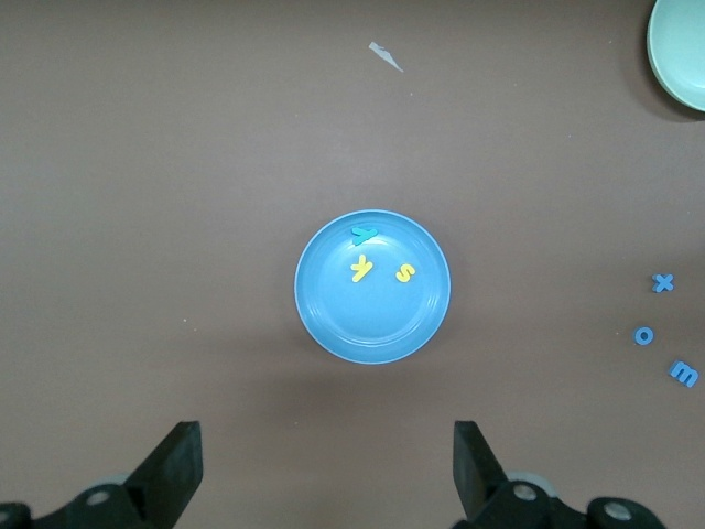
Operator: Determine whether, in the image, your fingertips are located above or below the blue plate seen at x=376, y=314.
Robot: In the image, the fingertips are below the blue plate seen at x=376, y=314.
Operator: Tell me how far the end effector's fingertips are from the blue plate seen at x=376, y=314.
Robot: The fingertips are 400 millimetres from the blue plate seen at x=376, y=314.
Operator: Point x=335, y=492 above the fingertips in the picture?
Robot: No.
